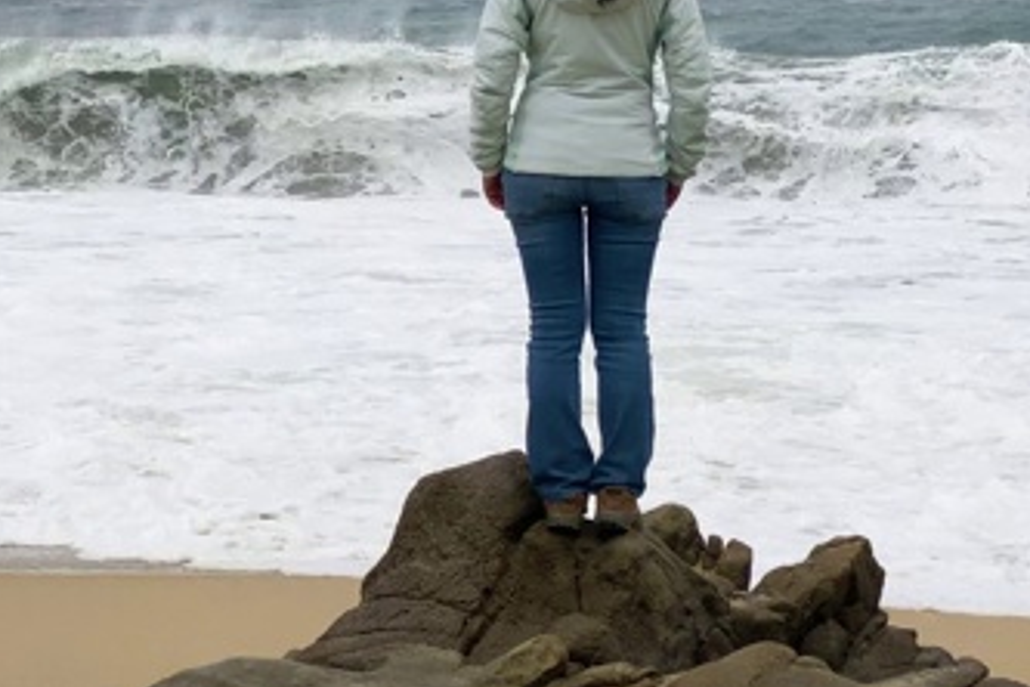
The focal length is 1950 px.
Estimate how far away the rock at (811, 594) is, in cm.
412.5
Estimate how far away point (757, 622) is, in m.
3.918
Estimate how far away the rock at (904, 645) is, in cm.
406.6
